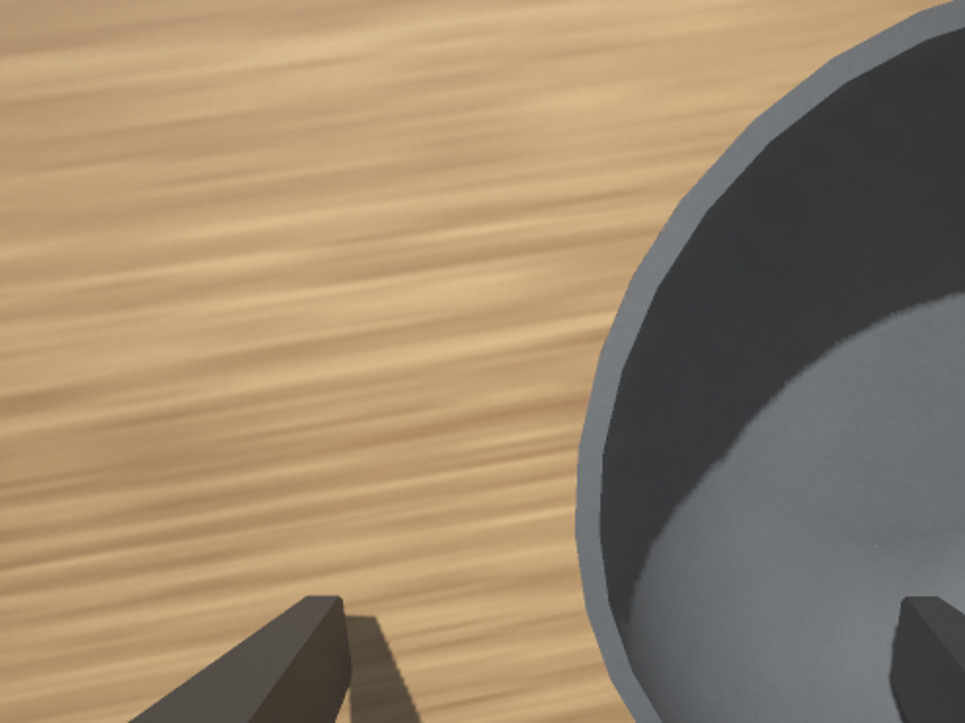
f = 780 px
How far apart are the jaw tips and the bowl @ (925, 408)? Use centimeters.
6.6 cm
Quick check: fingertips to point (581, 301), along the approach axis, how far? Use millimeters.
17 mm
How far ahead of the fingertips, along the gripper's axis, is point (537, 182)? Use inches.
0.7 in
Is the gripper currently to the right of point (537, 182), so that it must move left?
Yes
